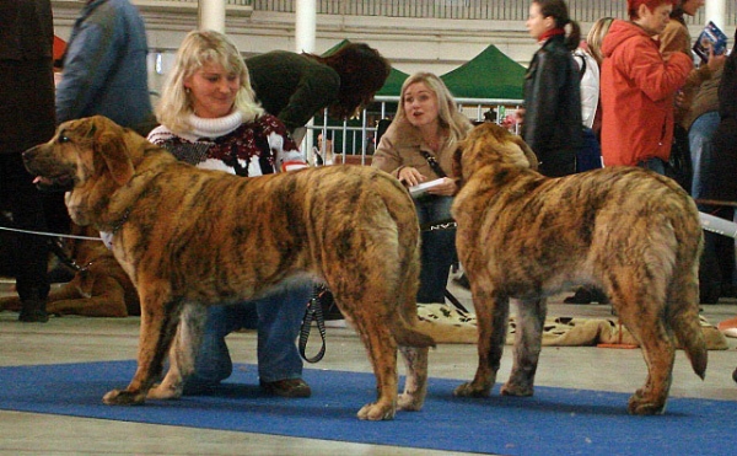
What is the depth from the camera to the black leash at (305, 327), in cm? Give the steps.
Edges: (315, 286), (314, 363)
Actual size parallel to the image plane: about 32.1 cm
Size in the image = sqrt((315 - 314)^2 + (363 - 286)^2) = 77 px
Focal length: about 1270 px
Distance = focal length * actual size / size in the image = 1270 * 32.1 / 77 = 529.4 cm
